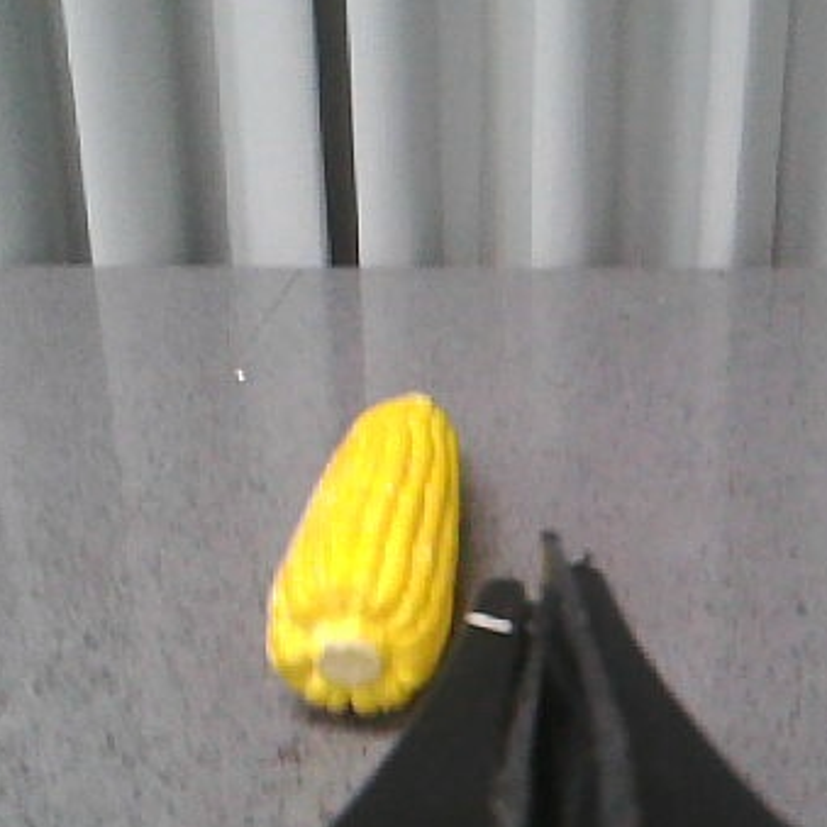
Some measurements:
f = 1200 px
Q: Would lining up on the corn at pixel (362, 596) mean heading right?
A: nope
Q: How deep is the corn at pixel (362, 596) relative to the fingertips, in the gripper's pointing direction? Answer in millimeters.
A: 179 mm
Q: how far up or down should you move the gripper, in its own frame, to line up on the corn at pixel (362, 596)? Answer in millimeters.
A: down by 107 mm
